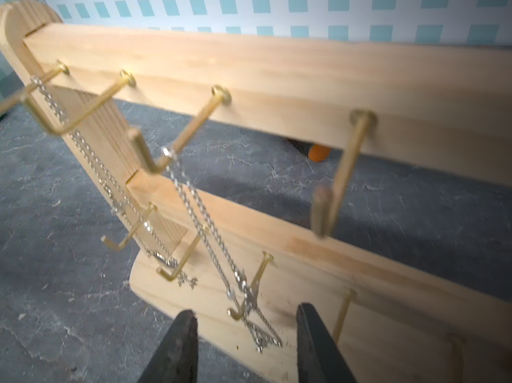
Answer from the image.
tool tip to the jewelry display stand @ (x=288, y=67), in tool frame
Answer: 1.0 cm right, 7.2 cm up and 1.7 cm forward
